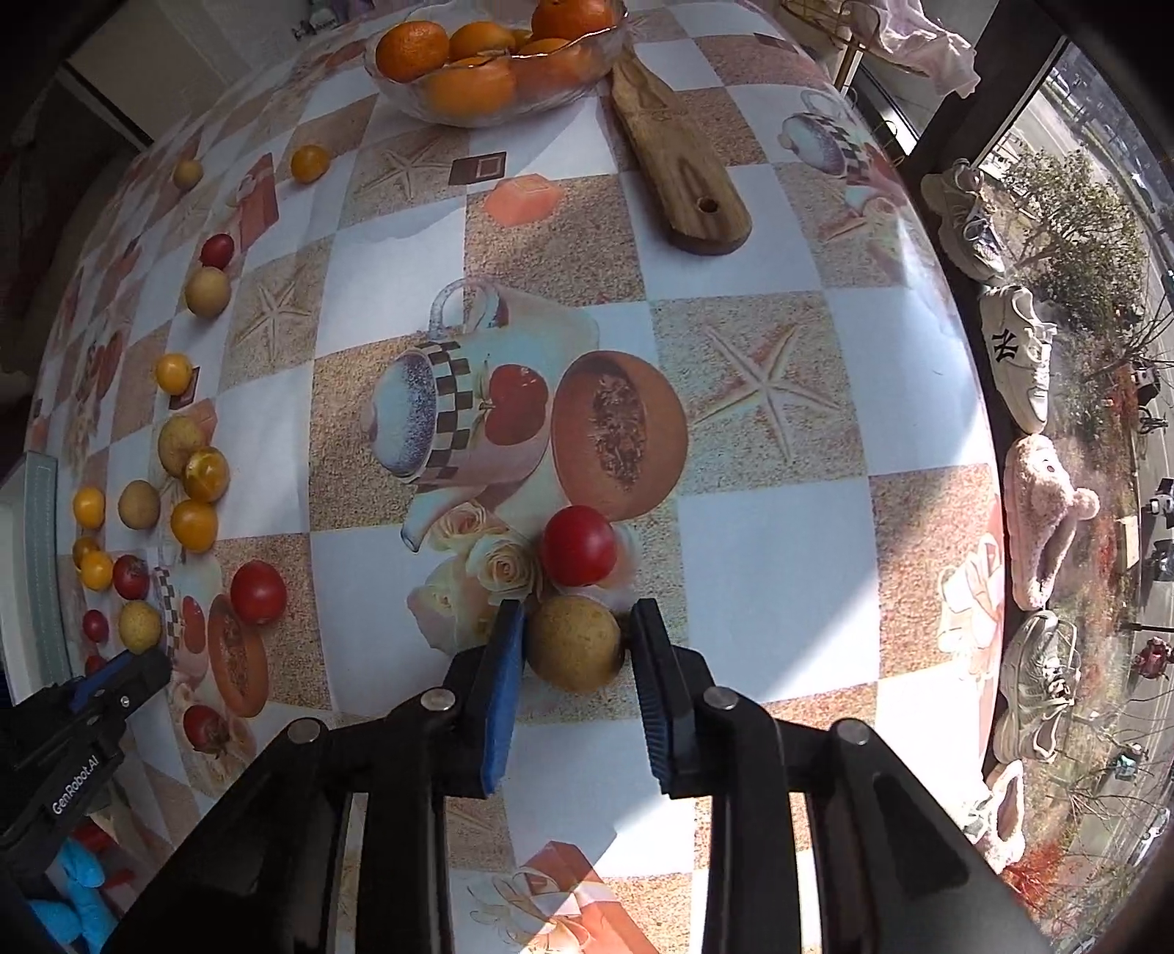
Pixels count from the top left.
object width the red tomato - 21 mm.
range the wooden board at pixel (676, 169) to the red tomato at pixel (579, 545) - 143 mm.
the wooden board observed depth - 135 mm.
